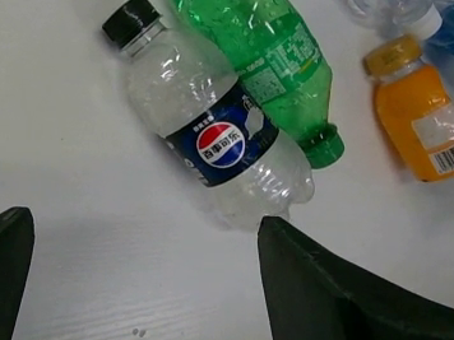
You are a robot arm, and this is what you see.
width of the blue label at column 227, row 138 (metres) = 0.051
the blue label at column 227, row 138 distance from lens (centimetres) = 26.9
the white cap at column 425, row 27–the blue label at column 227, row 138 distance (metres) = 0.237
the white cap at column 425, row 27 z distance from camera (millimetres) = 397
